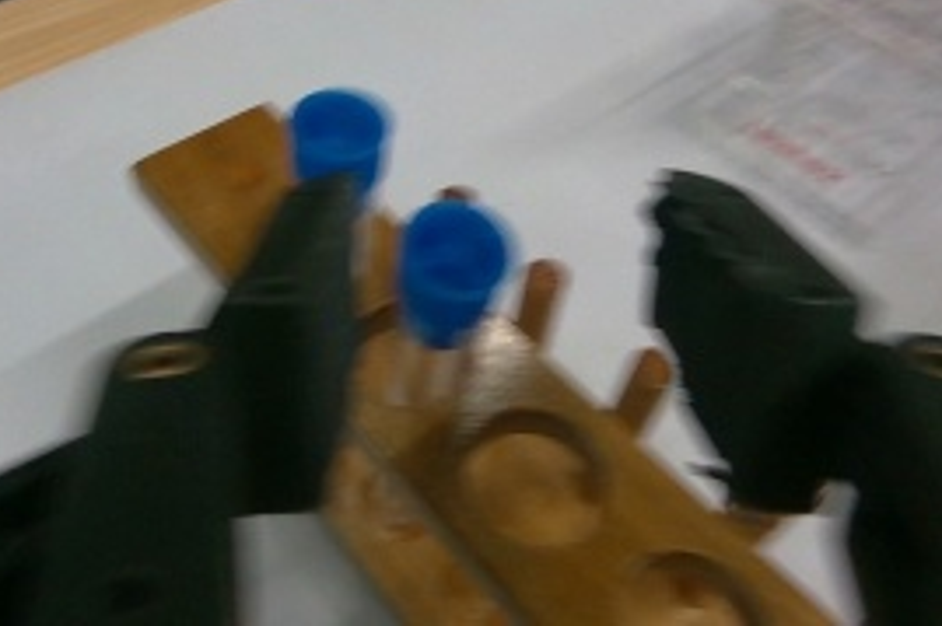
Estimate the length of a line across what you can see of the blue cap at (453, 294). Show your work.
Actual size: about 2.0 cm
Endpoints: (453, 204), (453, 344)
Size in the image = 344 - 204 = 140 px
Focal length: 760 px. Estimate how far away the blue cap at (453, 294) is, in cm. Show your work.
Distance from the camera = focal length * actual size / size in the image = 760 * 2.0 / 140 = 10.9 cm
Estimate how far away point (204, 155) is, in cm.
16.7
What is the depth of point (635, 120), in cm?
31.2
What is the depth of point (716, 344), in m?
0.084
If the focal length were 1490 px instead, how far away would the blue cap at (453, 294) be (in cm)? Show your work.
Distance from the camera = focal length * actual size / size in the image = 1490 * 2.0 / 140 = 21.3 cm
